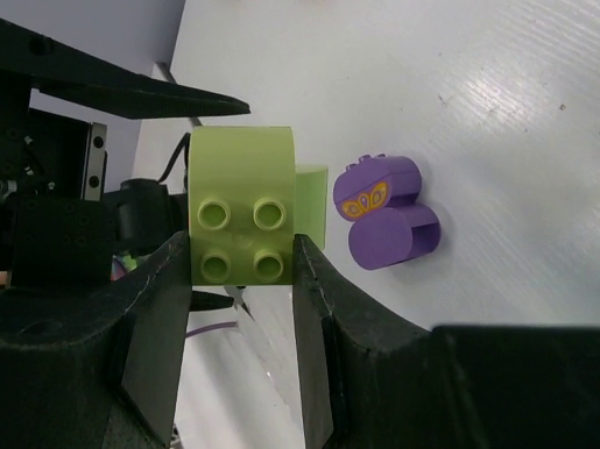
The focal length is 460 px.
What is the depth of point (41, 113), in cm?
20.4
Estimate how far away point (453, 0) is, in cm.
29.4
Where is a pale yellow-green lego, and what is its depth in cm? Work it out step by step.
Position in the image: (244, 194)
Edges: (258, 127), (258, 284)
Apparent span = 284 - 127 = 157 px
True span ~ 4.8 cm
Distance from the camera = focal length * true span / apparent span = 460 * 4.8 / 157 = 14.1 cm
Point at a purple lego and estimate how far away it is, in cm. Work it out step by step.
Position in the image: (392, 235)
Edges: (350, 247), (438, 221)
Apparent span = sqrt((438 - 350)**2 + (247 - 221)**2) = 92 px
True span ~ 6.6 cm
Distance from the camera = focal length * true span / apparent span = 460 * 6.6 / 92 = 33.0 cm
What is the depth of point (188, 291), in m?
0.133
